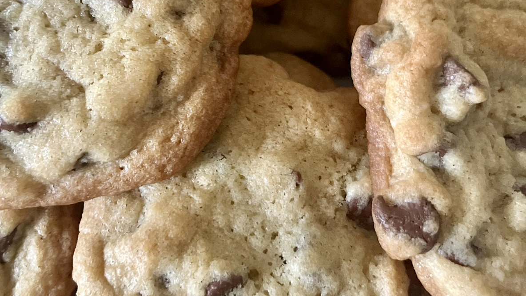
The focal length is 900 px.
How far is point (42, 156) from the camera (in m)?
0.18
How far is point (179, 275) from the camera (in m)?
0.19
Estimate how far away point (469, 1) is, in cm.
19.9
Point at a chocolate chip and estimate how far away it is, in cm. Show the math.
Position in the image: (408, 220)
Endpoints: (372, 209), (439, 230)
Span in the image = √((439 − 372)² + (230 − 209)²) = 70 px
Physical span ≈ 1.4 cm
Depth = focal length × physical span / span in the image = 900 × 1.4 / 70 = 18.0 cm
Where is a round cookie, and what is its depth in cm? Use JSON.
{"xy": [254, 273], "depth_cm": 18.8}
